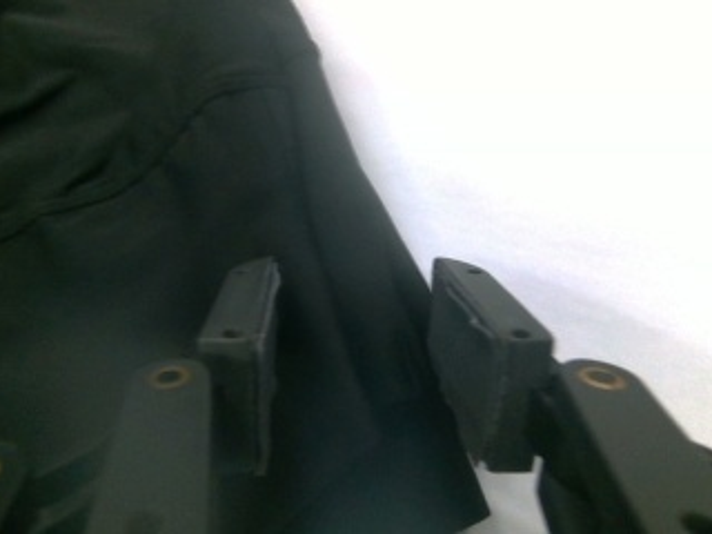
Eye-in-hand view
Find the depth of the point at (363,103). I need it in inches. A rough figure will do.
It's roughly 7 inches from the lens.

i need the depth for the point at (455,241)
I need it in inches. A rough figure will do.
Around 6 inches.

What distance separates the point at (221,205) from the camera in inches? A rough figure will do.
Around 6 inches.

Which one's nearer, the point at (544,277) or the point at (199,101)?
The nearer one is the point at (544,277).

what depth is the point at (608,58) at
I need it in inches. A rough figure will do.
The depth is 7 inches.

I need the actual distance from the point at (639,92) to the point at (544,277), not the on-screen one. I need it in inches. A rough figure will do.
Approximately 3 inches.

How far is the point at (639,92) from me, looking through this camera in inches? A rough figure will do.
6 inches.

